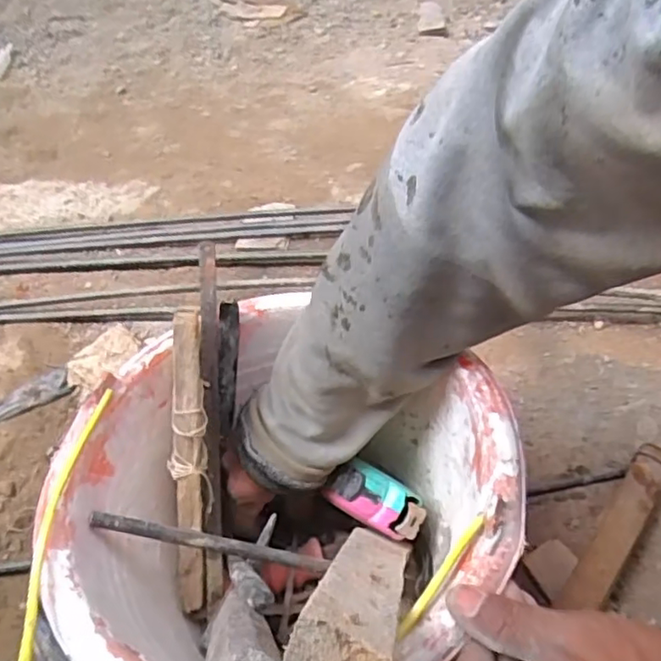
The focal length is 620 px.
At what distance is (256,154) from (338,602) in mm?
835

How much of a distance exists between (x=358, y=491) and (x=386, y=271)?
183 millimetres

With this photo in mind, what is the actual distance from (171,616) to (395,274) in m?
0.286

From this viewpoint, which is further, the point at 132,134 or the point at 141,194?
the point at 132,134

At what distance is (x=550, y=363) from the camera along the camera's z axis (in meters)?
0.646

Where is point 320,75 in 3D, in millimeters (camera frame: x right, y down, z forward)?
(-18, -471, 1145)

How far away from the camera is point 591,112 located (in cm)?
25.4

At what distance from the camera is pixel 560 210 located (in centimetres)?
30.9

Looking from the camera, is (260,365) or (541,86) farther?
(260,365)

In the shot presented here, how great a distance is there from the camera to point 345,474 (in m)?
0.461

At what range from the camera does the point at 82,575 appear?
0.342 metres

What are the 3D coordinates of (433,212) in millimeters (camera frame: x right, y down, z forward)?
(54, -62, 326)

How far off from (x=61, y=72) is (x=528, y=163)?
1159 millimetres

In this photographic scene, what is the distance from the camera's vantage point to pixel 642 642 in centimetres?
25.6

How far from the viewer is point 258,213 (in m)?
0.830

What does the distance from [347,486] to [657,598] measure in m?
0.262

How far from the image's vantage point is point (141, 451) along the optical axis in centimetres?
44.1

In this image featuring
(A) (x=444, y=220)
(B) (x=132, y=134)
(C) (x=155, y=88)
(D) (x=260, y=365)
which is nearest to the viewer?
(A) (x=444, y=220)

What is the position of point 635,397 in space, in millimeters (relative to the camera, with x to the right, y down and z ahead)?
(300, 65, 609)

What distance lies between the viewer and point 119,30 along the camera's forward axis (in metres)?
1.326

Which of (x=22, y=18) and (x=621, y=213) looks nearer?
(x=621, y=213)

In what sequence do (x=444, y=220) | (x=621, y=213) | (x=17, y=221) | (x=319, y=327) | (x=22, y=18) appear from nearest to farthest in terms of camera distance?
(x=621, y=213), (x=444, y=220), (x=319, y=327), (x=17, y=221), (x=22, y=18)

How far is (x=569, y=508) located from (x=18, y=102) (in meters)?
1.123
